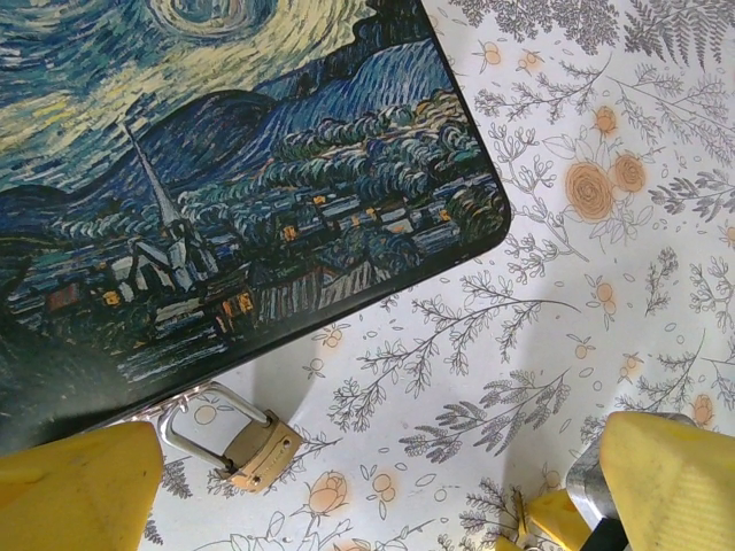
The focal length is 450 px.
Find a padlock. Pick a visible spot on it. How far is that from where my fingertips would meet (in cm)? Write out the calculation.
Where the fingertips would meet: pixel (380, 439), depth: about 9.4 cm
Padlock: pixel (256, 458), depth: about 17.0 cm
Forward = object depth - fingertip depth = 17.0 - 9.4 = 7.6 cm
Right of the fingertips: about -4.6 cm
Down from the fingertips: about 3.5 cm
Distance = sqrt(forward^2 + right^2 + down^2) = sqrt(7.6^2 + (-4.6)^2 + 3.5^2) = 9.5 cm
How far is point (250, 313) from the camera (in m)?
0.120
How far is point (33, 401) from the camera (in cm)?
10.0
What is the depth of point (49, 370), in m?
0.102
